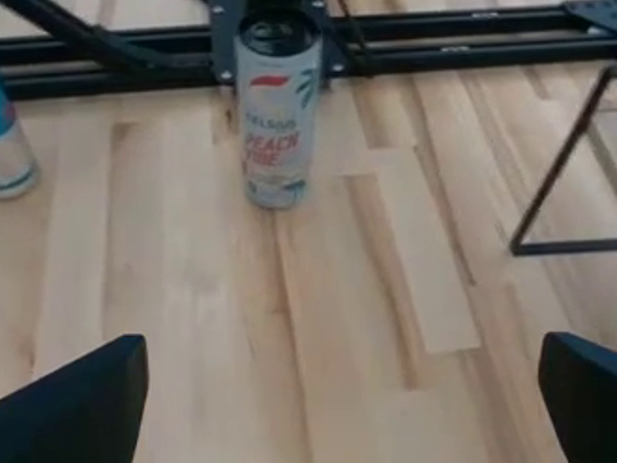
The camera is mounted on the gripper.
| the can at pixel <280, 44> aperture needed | 5.3 cm |
